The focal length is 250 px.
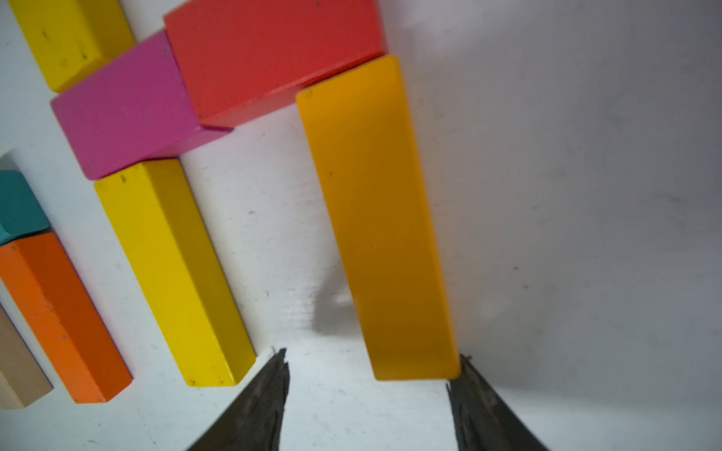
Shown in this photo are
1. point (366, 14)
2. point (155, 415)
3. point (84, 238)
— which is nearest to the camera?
point (366, 14)

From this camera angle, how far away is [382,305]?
82 millimetres

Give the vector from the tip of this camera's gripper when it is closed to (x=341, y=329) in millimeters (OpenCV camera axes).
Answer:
(-13, -9, 14)

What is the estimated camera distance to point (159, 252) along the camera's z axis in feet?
0.327

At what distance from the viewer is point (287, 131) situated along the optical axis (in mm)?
90

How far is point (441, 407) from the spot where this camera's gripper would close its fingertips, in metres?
0.039

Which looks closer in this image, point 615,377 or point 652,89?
point 652,89

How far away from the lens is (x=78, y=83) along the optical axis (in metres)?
0.088

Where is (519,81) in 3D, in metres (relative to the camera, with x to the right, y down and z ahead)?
(0.045, -0.037, 0.071)

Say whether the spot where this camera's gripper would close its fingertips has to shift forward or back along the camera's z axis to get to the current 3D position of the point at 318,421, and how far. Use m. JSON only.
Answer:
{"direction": "forward", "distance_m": 0.029}

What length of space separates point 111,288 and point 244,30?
14.5cm

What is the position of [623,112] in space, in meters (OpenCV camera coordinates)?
(0.071, -0.028, 0.068)

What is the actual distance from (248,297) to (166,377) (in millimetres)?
84

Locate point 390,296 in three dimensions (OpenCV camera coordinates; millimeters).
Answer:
(10, 21, 81)

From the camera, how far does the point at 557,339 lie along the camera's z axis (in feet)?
0.294

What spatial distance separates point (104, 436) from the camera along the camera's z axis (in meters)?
0.174

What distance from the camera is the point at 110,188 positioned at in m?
0.098

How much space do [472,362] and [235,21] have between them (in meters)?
0.133

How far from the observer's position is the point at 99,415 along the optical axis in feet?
0.556

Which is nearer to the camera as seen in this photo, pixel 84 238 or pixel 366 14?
pixel 366 14

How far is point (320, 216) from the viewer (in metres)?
0.095

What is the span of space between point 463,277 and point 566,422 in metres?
0.068

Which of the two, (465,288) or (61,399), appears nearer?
(465,288)

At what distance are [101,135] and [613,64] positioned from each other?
162 millimetres

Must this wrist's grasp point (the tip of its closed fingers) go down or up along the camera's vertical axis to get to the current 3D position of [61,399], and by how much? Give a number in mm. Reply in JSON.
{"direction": "down", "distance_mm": 62}

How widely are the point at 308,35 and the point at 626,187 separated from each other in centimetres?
9.8

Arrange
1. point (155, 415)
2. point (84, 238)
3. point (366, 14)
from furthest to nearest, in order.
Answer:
1. point (155, 415)
2. point (84, 238)
3. point (366, 14)
